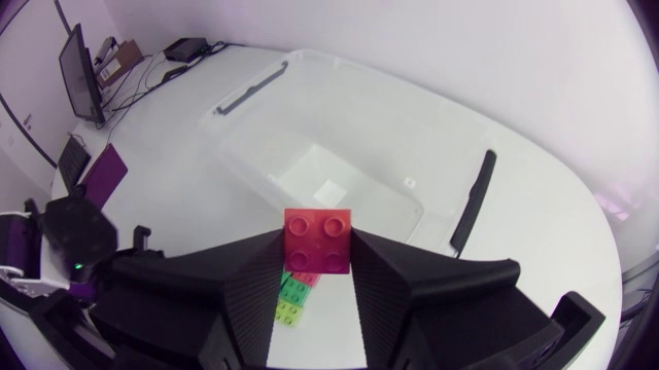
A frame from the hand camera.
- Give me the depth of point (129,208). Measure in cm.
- 39.5 centimeters
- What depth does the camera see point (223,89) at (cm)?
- 57.7 centimeters
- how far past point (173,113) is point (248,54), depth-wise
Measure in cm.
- 12.3 centimeters
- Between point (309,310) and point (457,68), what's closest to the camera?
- Point (309,310)
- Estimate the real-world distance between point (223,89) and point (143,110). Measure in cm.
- 33.6 centimeters
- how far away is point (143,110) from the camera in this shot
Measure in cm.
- 60.8 centimeters
